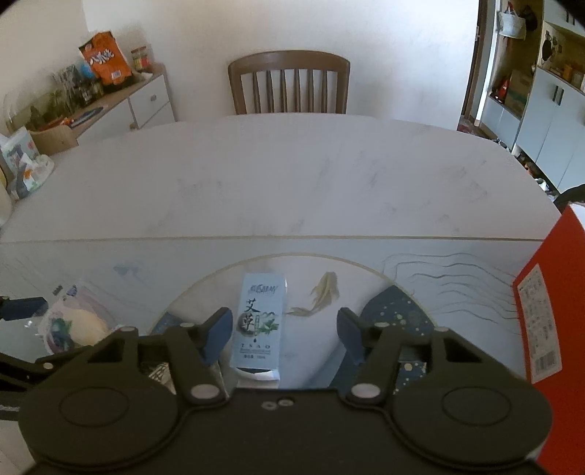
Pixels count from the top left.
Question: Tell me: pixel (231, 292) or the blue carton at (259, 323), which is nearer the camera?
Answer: The blue carton at (259, 323).

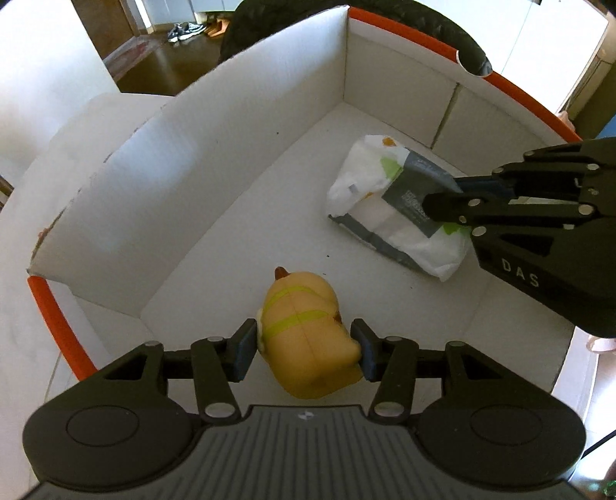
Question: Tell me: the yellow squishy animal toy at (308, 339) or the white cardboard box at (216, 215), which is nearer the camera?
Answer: The yellow squishy animal toy.

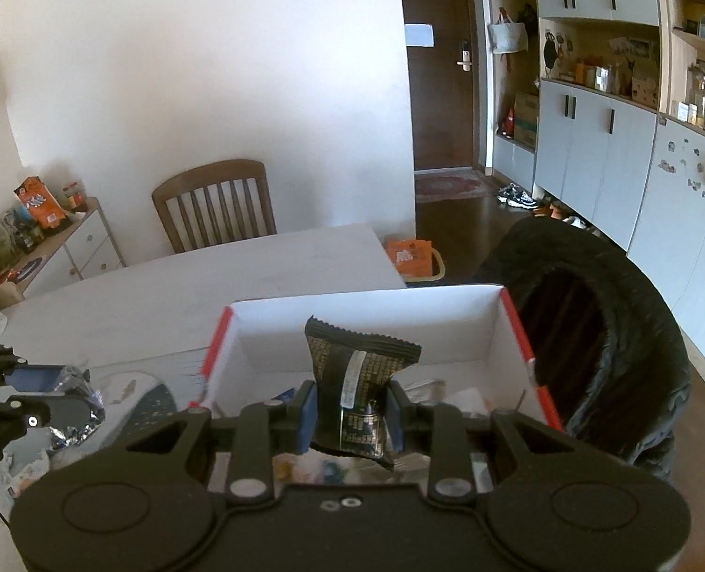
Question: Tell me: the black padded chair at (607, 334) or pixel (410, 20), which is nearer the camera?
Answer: The black padded chair at (607, 334).

